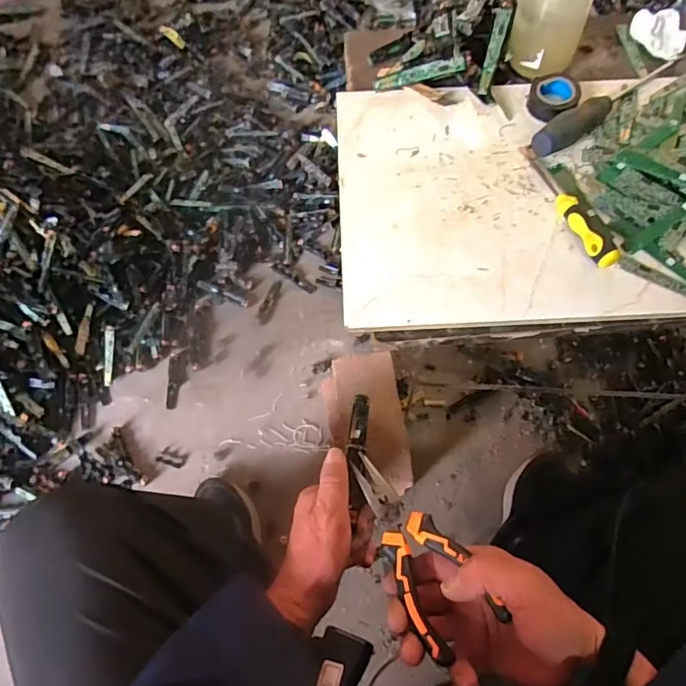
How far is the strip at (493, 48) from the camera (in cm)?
53.5
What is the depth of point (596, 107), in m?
0.50
